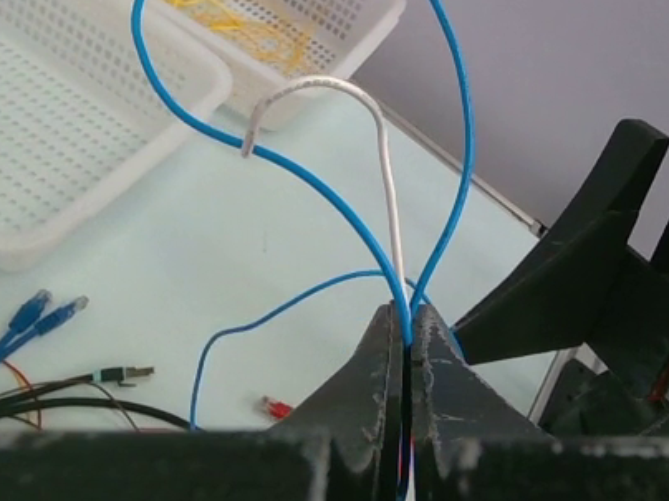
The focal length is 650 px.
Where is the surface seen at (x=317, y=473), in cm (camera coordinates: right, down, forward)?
(-0.1, 1.3, 3.8)

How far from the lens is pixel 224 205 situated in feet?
2.082

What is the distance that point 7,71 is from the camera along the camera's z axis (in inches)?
24.82

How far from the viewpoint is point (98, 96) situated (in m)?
0.648

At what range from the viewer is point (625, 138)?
0.235m

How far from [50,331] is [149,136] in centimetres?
21.5

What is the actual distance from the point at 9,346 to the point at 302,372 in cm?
22.0

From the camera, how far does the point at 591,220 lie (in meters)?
0.238

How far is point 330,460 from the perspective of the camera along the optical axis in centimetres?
4.0

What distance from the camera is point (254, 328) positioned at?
57.4 centimetres

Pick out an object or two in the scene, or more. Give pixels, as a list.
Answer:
- white wire [393,207]

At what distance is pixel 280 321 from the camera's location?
58.6 cm

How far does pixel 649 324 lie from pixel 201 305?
406 mm

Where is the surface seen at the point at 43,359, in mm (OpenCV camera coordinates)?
(-213, 81, 507)

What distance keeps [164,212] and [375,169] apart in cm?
23.9

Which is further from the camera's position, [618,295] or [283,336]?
[283,336]

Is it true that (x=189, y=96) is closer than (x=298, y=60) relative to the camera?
Yes

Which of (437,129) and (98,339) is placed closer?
(98,339)
